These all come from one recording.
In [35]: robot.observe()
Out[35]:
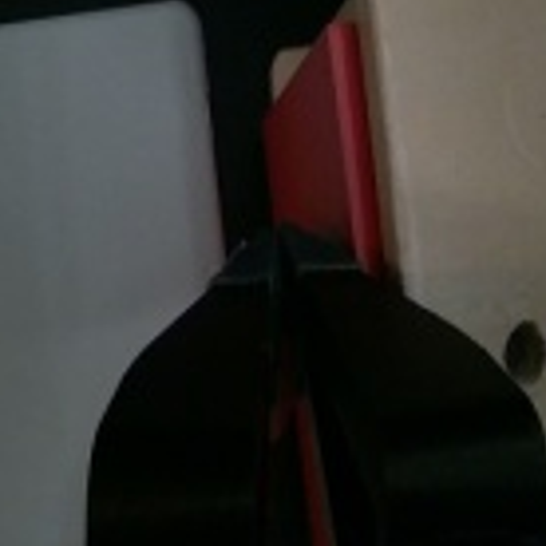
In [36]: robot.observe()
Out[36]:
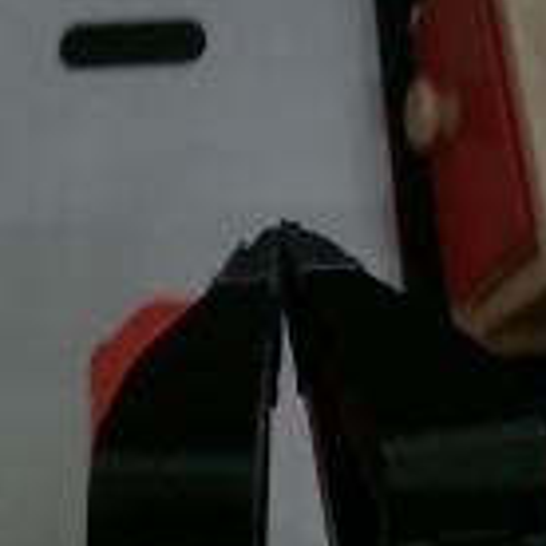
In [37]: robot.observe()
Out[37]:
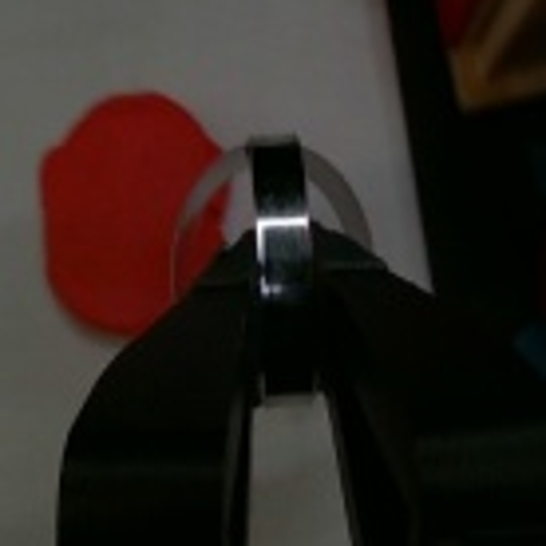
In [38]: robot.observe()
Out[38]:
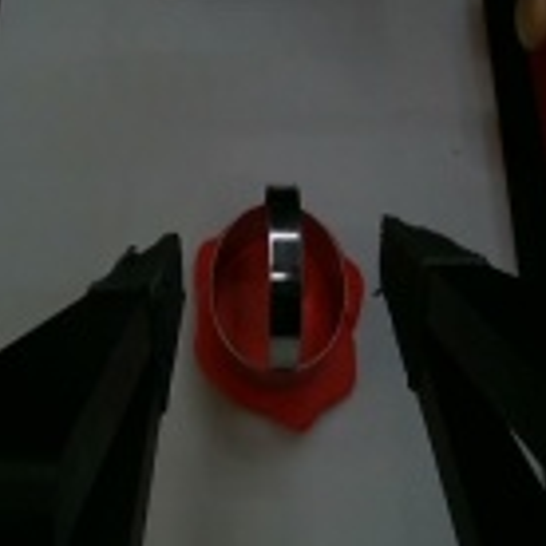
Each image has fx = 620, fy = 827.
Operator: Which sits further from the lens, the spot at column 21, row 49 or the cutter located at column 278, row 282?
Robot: The farther one is the spot at column 21, row 49.
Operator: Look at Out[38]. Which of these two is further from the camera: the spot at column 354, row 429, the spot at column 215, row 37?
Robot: The spot at column 215, row 37 is further.
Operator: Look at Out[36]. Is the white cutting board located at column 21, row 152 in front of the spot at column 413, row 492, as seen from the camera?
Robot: No.
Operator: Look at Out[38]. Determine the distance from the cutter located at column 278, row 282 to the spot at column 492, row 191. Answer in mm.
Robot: Somewhere around 139 millimeters.
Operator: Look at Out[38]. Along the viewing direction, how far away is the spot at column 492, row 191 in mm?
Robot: That's 307 millimeters.
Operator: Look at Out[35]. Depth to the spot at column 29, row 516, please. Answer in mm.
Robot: Around 205 millimeters.
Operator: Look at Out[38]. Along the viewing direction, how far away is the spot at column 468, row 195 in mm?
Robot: It's roughly 307 millimeters from the lens.
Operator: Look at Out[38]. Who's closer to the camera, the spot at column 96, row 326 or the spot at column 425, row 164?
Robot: Should be the spot at column 96, row 326.
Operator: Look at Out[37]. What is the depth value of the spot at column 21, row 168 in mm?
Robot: Depth: 255 millimeters.
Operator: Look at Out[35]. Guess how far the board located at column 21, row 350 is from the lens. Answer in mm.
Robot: About 204 millimeters from the camera.
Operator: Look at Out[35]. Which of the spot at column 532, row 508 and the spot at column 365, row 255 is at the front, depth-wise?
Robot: Pretty sure it's the spot at column 532, row 508.
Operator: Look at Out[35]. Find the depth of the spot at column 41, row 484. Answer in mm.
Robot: Somewhere near 206 millimeters.
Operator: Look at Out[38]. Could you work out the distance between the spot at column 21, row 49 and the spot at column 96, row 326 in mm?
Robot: I'd say 274 millimeters.
